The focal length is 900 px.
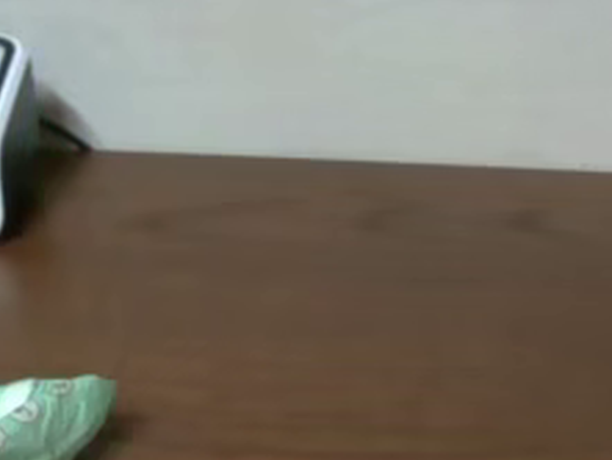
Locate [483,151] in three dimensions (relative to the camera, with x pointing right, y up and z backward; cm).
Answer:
(11.5, 5.0, -59.0)

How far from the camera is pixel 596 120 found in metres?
0.57

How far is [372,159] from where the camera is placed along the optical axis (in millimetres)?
598

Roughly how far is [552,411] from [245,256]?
189 mm

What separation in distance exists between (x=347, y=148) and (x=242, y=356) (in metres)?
0.23

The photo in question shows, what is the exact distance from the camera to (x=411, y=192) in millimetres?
559

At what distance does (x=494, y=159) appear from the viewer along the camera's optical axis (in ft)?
1.94

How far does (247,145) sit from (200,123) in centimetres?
3.4

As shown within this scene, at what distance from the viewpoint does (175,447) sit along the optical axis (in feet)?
1.15

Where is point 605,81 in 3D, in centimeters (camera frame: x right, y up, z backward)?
(18.5, 9.1, -56.3)

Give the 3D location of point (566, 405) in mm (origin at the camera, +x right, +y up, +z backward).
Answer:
(110, -75, -377)

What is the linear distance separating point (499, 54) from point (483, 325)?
8.02 inches

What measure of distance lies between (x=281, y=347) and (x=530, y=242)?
17.4 cm

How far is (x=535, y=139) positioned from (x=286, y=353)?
0.858 ft

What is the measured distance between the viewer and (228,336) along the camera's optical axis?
0.42 meters

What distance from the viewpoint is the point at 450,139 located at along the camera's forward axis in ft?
1.93

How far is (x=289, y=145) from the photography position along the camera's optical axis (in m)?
0.60

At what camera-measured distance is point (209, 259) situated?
0.48 metres

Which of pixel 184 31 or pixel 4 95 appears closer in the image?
pixel 4 95
